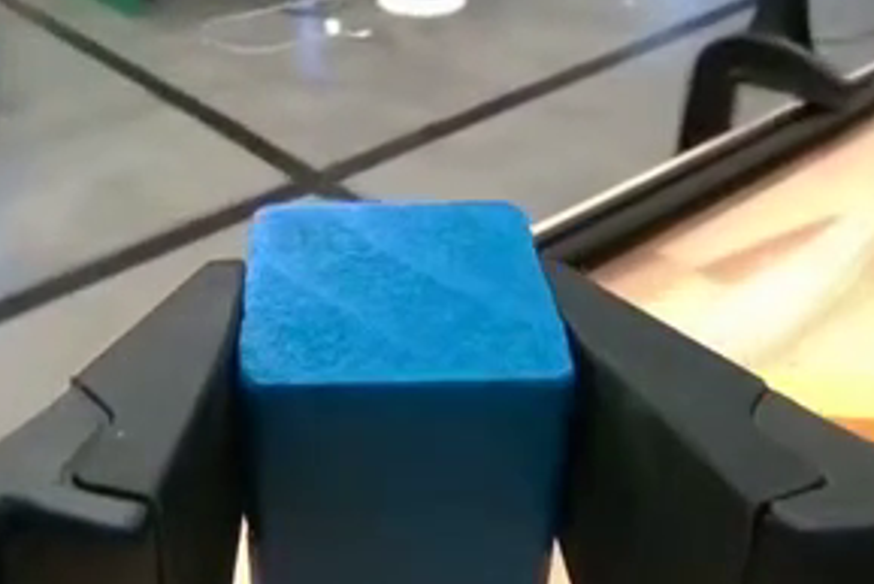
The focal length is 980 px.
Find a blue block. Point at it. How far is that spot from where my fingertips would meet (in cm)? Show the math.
Where the fingertips would meet: pixel (390, 319), depth ≈ 11.0 cm
Blue block: pixel (403, 388), depth ≈ 8.2 cm
Ahead = object depth − fingertip depth = 8.2 − 11.0 = -2.8 cm
Right of the fingertips ≈ -0.1 cm
Down from the fingertips ≈ 0.1 cm
Straight-line distance = √(ahead² + right² + down²) = √((-2.8)² + (-0.1)² + 0.1²) = 2.8 cm
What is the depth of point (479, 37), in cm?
305.9
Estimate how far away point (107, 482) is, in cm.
6.1
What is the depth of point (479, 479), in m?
0.09
